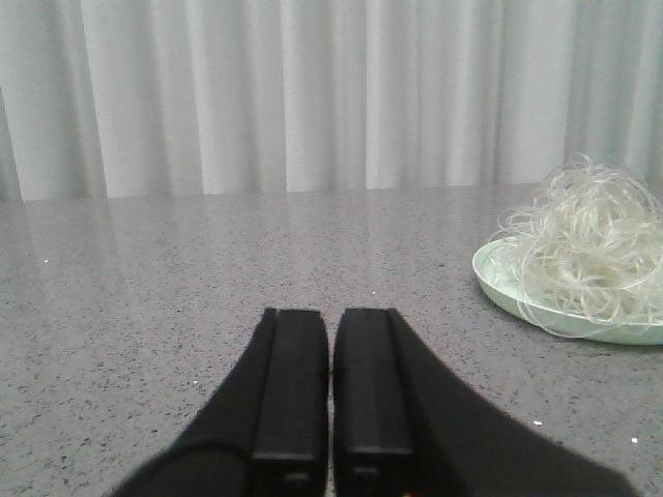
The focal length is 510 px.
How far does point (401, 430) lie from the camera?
0.079 metres

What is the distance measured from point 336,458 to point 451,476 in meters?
0.022

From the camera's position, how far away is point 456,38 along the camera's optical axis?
2.426ft

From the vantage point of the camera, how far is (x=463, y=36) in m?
0.734

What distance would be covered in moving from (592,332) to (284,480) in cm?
31.1

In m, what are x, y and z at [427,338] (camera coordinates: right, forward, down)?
(0.065, 0.348, 0.077)

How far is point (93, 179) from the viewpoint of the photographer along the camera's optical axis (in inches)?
32.79

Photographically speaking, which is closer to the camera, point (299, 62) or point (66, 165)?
point (299, 62)

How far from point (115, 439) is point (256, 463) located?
230mm

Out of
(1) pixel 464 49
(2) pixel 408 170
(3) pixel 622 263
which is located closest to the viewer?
(3) pixel 622 263

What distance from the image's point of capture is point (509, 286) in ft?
1.353

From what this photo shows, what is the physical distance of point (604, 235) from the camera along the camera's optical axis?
1.158ft

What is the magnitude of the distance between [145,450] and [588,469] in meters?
0.241

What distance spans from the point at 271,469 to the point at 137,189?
81.0 centimetres

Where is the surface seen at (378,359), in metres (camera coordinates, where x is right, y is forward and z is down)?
(0.009, 0.096, 0.025)

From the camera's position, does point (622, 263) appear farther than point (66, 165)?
No

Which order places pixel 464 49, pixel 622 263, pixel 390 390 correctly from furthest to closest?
pixel 464 49
pixel 622 263
pixel 390 390

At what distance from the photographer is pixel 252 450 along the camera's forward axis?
70 mm

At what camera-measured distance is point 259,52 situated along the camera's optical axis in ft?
2.494

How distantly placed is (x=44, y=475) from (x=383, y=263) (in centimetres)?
31.8

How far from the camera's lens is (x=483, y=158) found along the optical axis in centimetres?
80.9

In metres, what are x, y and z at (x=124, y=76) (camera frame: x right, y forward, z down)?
(-0.311, 0.767, -0.224)
